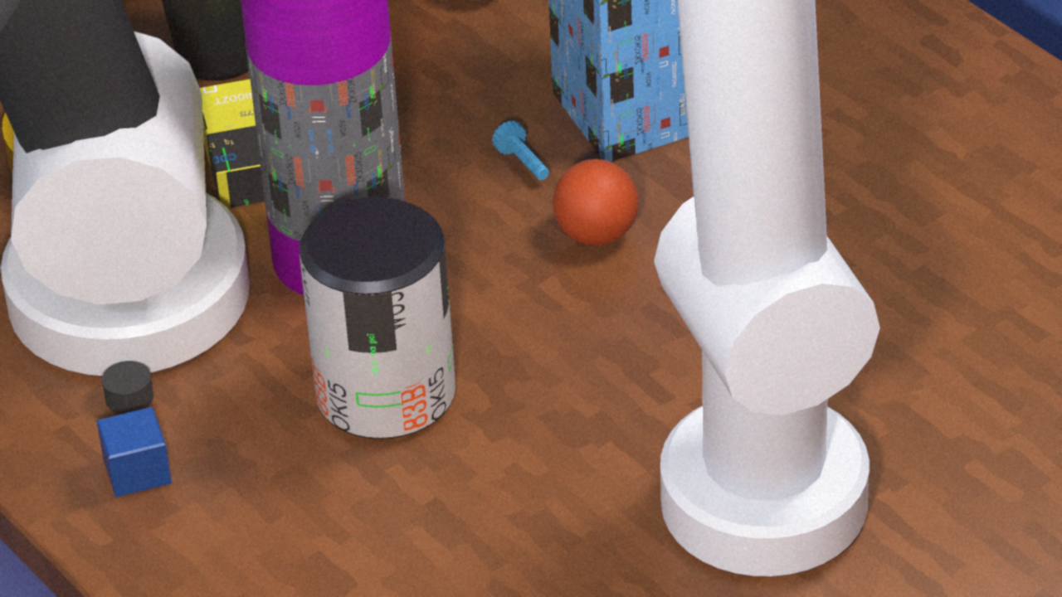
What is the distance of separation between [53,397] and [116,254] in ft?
0.304

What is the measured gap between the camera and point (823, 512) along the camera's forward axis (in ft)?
5.636

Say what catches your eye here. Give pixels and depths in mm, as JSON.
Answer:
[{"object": "can", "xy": [378, 317], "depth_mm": 1757}, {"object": "block", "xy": [133, 452], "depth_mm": 1778}]

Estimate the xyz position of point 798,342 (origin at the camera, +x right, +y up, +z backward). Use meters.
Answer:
(0.126, -0.021, -1.640)

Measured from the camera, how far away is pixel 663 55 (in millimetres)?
1945

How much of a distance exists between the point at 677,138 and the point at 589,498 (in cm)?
29.0

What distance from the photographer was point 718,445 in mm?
1717

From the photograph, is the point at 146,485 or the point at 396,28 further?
the point at 396,28

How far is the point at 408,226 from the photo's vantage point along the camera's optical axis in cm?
177.6

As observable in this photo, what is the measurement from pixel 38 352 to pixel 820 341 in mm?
460

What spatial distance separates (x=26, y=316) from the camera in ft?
6.089

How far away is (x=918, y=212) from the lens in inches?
76.23

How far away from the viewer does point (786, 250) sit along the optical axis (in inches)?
63.66

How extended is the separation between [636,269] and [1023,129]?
0.815ft

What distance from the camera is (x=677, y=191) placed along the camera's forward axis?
1.958 metres

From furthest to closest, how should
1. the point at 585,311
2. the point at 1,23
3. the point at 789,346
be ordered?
1. the point at 585,311
2. the point at 789,346
3. the point at 1,23

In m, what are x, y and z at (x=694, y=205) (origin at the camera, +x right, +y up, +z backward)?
(0.077, 0.044, -1.637)

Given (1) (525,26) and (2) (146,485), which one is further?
(1) (525,26)
